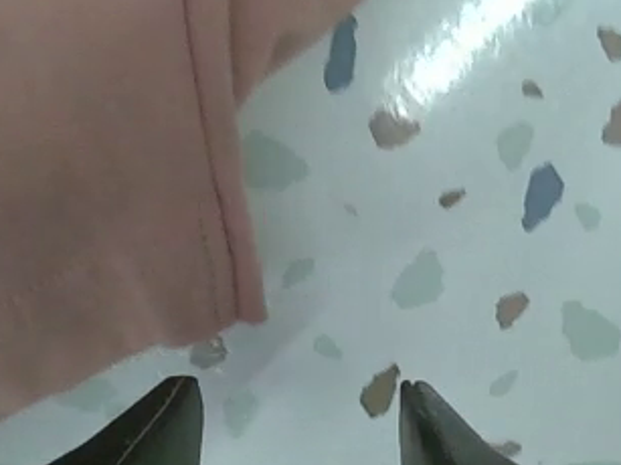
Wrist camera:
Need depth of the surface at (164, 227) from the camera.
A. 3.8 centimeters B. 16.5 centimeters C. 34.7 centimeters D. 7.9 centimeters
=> B.
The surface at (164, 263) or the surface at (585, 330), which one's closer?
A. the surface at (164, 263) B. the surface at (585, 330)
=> A.
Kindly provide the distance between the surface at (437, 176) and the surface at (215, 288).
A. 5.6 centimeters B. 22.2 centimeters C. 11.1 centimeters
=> A.
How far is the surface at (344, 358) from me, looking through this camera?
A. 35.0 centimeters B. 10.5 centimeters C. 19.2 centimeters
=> C.
